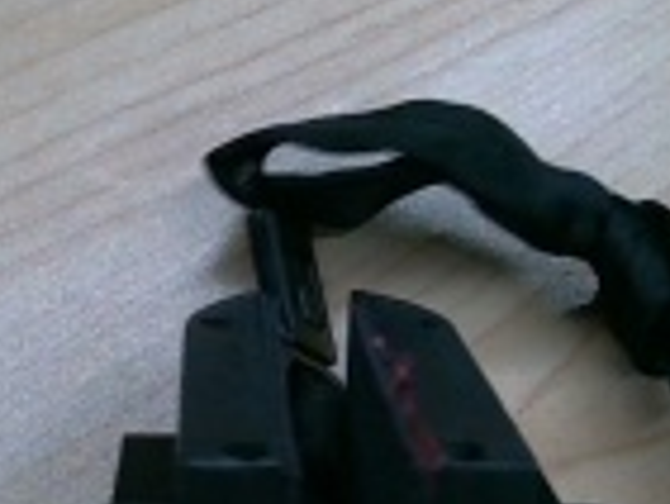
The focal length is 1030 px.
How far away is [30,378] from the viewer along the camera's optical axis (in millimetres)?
111

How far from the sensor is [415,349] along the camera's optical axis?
0.292ft

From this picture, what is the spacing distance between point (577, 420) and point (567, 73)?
46mm

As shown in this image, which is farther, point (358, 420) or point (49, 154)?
point (49, 154)

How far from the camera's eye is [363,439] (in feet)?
0.286

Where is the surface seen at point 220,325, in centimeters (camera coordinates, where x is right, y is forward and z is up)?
(-1.0, 9.0, -0.7)

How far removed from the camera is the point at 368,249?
0.369 ft

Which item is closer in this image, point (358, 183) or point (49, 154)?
point (358, 183)

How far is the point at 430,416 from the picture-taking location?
3.13 inches

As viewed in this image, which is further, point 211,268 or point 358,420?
point 211,268

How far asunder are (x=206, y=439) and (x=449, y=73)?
0.248 ft

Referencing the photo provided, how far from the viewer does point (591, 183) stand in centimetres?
10.3

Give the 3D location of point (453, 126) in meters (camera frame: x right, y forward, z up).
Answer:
(0.011, 0.103, 0.012)

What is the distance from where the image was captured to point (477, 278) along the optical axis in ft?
0.399

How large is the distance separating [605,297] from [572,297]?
1.3 cm

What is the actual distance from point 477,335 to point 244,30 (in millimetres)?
50

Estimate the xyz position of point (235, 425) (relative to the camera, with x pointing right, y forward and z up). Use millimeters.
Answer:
(-8, 76, -13)

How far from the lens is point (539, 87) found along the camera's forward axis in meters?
0.136

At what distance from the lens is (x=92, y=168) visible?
0.124 metres

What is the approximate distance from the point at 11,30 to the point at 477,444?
0.290 ft
